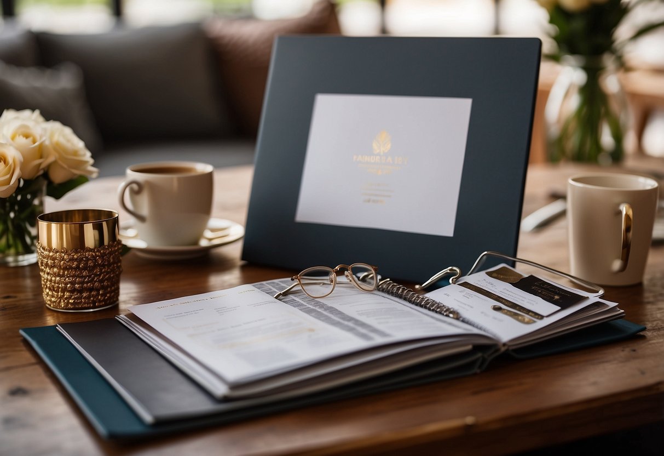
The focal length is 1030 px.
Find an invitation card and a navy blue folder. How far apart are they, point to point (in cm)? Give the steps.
Invitation card: at (384, 162), depth ≈ 100.4 cm
Navy blue folder: at (132, 346), depth ≈ 80.6 cm
Gap across the image ≈ 25.9 cm
Depth gap = 100.4 − 80.6 = 19.8 cm
Distance = √(gap across the image² + depth gap²) = √(25.9² + 19.8²) = 32.6 cm
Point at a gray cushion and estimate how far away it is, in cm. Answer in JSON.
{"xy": [145, 81], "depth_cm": 250.5}
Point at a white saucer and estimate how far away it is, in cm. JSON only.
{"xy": [184, 252], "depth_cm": 105.0}
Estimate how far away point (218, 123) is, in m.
2.61
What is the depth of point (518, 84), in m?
0.95
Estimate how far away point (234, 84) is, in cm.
265.2
